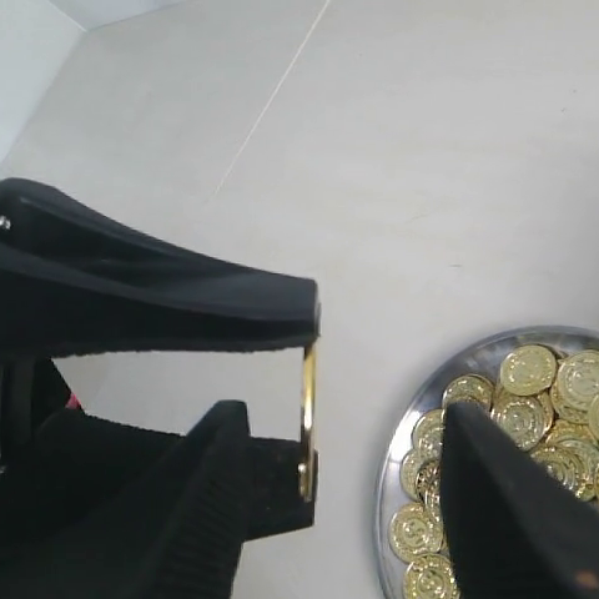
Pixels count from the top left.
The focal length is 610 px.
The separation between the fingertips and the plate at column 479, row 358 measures 292 mm.
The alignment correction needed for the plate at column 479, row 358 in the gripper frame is 91 mm to the right and 117 mm down.
